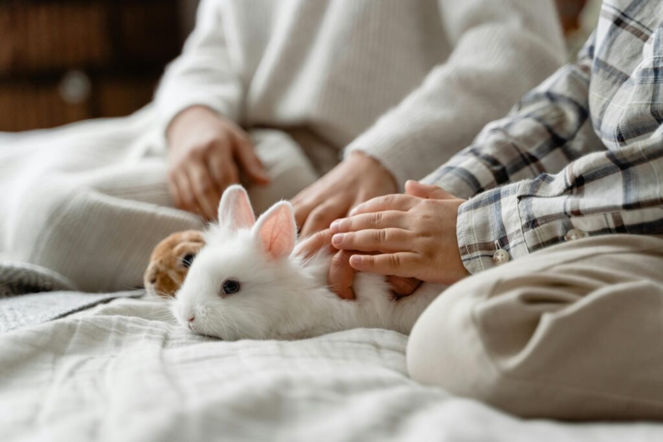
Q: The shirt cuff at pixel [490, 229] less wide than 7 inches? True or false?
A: True
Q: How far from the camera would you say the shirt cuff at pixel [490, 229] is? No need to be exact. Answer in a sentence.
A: The camera is 35 inches from the shirt cuff at pixel [490, 229].
